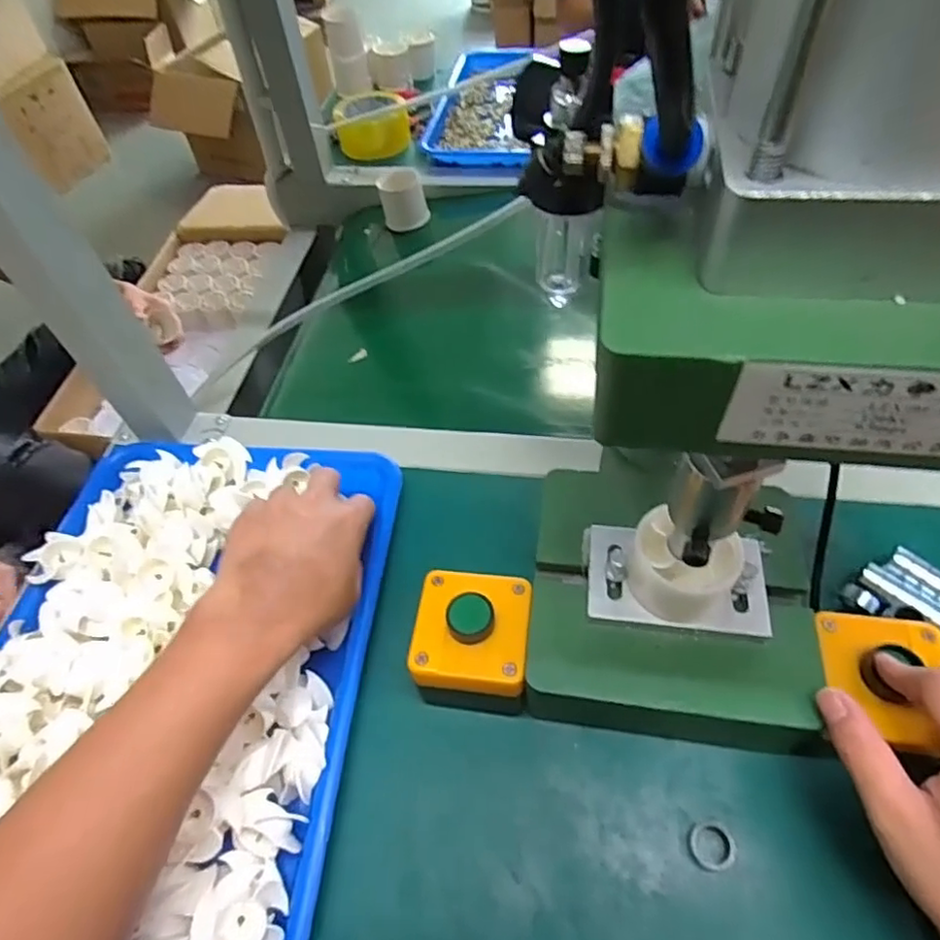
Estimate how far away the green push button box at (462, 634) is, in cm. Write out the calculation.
Edge pixels: (468, 572), (468, 694)
Actual size ~ 7.7 cm
Size in the image = 694 - 572 = 122 px
Focal length ~ 610 px
Depth = focal length * actual size / size in the image = 610 * 7.7 / 122 = 38.5 cm
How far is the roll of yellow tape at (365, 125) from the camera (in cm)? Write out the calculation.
Edge pixels: (334, 127), (410, 127)
Actual size ~ 10.8 cm
Size in the image = 410 - 334 = 76 px
Depth = focal length * actual size / size in the image = 610 * 10.8 / 76 = 86.7 cm
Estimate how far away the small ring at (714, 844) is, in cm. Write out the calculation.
Edge pixels: (712, 822), (712, 872)
Actual size ~ 2.8 cm
Size in the image = 872 - 822 = 50 px
Depth = focal length * actual size / size in the image = 610 * 2.8 / 50 = 34.2 cm
